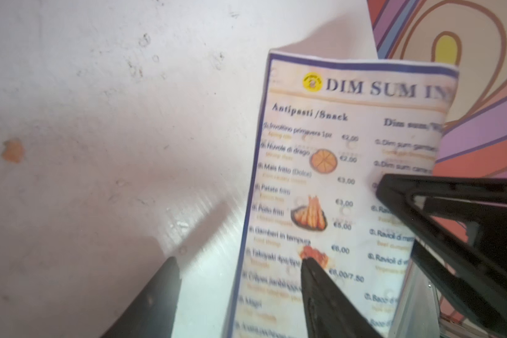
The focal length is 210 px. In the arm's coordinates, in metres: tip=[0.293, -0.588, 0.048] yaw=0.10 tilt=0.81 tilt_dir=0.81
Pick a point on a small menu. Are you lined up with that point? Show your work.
Small menu: at (351, 118)
Going straight down, the gripper lands at: (207, 248)
Offset right in the image ≈ 0.090 m
Offset up in the image ≈ 0.071 m
Image right, in the arm's axes = (cos(yaw), sin(yaw)) = (cos(0.10), sin(0.10)) = (0.995, 0.100)
Image up, in the arm's axes = (-sin(yaw), cos(yaw)) = (-0.100, 0.995)
Move = offset right × image right + offset up × image up = 0.090 × (0.995, 0.100) + 0.071 × (-0.100, 0.995) = (0.082, 0.080) m
Target = tip + move = (0.293, -0.588) + (0.082, 0.080) = (0.375, -0.508) m
Distance to move = √(0.082² + 0.080²) = 0.115 m
Lined up (within 0.02 m)? 0.115 ≥ 0.02, so no
